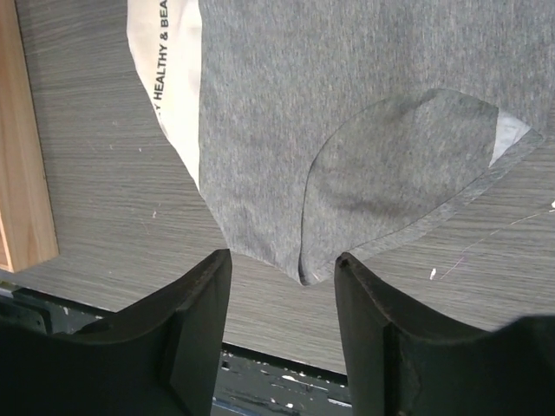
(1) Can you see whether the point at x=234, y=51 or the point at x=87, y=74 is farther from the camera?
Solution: the point at x=87, y=74
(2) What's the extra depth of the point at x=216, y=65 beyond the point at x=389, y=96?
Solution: 4.6 centimeters
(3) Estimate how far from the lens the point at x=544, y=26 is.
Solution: 18.3 centimeters
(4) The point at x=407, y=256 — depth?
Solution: 24.3 centimeters
